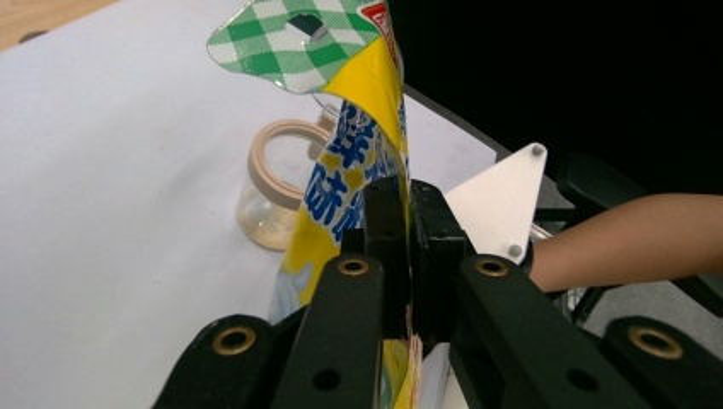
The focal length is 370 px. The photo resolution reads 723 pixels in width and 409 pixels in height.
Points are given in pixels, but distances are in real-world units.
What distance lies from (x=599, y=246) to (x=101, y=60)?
1.682 feet

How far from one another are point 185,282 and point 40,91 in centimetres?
22.7

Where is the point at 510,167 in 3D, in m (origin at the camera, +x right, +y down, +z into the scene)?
(0.074, -0.018, 0.184)

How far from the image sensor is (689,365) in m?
0.053

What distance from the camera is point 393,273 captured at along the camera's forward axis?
0.085 m

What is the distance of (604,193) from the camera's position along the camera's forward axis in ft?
1.380

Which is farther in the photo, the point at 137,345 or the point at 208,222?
the point at 208,222

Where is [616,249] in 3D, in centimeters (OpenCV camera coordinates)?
(22.2, 3.9, 32.0)

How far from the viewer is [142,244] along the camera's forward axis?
0.300 metres

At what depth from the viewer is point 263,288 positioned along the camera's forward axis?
31.9 centimetres

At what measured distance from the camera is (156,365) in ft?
0.857

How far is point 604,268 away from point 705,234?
0.086 m

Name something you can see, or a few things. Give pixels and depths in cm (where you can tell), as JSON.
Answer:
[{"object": "jar", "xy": [273, 183], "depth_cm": 27.0}, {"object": "thin pouch", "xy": [364, 128]}]

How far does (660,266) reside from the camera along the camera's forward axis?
1.061 ft

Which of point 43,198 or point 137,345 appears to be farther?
point 43,198

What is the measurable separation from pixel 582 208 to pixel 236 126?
39.7cm

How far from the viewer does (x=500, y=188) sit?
18.2 centimetres

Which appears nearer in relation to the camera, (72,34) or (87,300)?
(87,300)
